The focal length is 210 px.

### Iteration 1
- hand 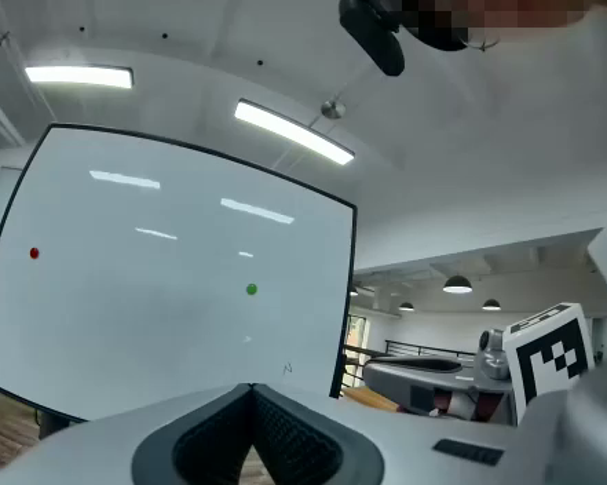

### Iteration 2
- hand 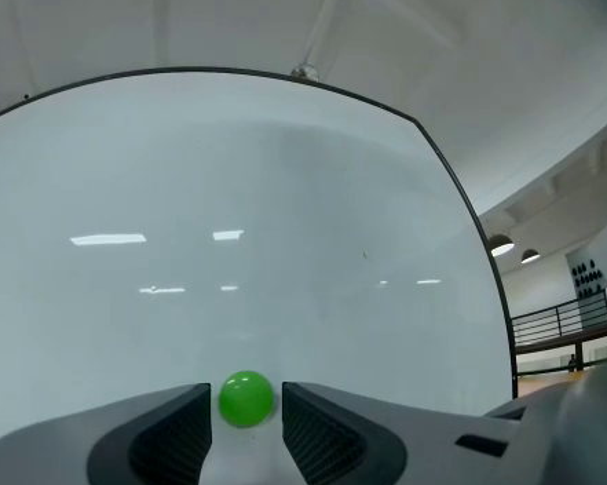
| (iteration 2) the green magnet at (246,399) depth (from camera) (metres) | 0.08 |
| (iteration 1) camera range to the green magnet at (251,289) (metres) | 0.56 |
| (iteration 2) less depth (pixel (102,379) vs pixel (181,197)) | pixel (102,379) |
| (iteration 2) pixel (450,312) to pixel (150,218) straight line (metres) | 0.26 |
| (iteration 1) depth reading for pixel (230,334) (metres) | 0.49 |
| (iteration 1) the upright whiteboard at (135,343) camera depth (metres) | 0.36 |
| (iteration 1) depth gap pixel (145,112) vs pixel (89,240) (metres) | 1.64 |
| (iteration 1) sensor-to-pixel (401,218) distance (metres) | 3.09 |
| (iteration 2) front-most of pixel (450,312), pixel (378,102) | pixel (450,312) |
